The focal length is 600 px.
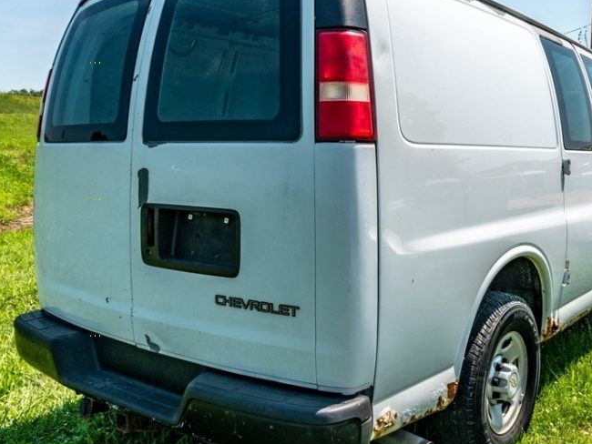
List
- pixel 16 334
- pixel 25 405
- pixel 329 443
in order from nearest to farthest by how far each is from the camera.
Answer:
pixel 329 443 < pixel 16 334 < pixel 25 405

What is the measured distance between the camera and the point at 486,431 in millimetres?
2731

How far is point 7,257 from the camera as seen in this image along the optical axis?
7166 millimetres

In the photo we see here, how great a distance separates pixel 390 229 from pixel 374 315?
0.31 metres

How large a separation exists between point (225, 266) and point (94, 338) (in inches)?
37.1

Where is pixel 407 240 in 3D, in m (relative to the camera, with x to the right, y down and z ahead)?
(0.42, 0.07, 2.23)

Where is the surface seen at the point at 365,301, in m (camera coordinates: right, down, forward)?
(0.24, 0.28, 2.08)

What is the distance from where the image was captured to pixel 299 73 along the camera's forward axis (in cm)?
213

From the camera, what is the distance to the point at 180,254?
96.8 inches

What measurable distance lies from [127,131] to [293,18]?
0.90m

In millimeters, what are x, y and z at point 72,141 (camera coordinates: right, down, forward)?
(-1052, -383, 2926)

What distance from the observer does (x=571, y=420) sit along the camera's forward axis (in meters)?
3.33

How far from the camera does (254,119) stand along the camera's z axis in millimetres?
2220

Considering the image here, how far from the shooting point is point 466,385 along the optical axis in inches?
102

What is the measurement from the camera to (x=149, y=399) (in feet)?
8.30

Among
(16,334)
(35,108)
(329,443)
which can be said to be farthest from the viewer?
(35,108)

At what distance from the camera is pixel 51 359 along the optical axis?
2831 millimetres

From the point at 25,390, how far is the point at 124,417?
4.64 ft

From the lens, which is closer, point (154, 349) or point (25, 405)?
point (154, 349)

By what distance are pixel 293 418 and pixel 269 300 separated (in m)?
0.42

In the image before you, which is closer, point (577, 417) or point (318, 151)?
point (318, 151)

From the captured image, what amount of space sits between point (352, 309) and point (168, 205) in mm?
881

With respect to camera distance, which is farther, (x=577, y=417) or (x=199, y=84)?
(x=577, y=417)
